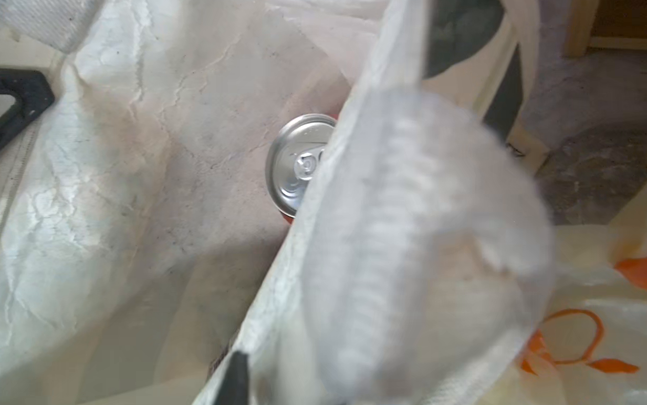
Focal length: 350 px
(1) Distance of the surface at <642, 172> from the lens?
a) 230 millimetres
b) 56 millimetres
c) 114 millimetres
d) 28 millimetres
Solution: a
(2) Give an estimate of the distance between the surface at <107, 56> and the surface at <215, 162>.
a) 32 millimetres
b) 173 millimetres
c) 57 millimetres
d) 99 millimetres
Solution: d
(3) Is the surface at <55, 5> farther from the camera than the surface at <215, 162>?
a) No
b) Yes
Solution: a
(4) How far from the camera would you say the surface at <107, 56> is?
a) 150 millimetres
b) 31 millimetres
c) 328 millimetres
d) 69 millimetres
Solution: a
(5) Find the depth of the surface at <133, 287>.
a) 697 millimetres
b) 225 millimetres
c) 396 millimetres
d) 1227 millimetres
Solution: b
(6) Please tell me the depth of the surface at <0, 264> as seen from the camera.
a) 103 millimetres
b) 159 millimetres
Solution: b
